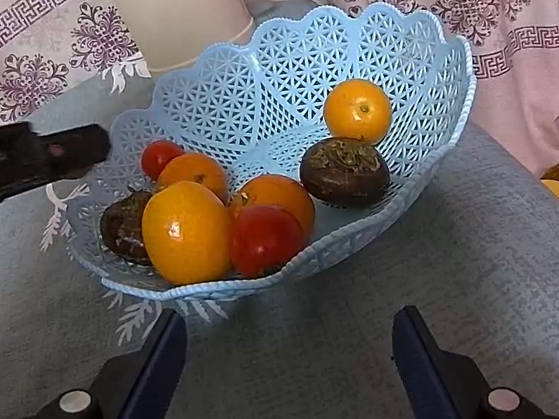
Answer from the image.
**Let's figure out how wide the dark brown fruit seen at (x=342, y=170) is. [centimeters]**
4.0 centimeters

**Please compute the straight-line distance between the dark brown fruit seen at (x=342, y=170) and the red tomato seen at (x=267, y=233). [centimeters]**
5.3 centimeters

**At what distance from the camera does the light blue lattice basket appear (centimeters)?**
29.0 centimeters

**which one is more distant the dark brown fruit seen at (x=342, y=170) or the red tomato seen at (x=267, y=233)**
the dark brown fruit

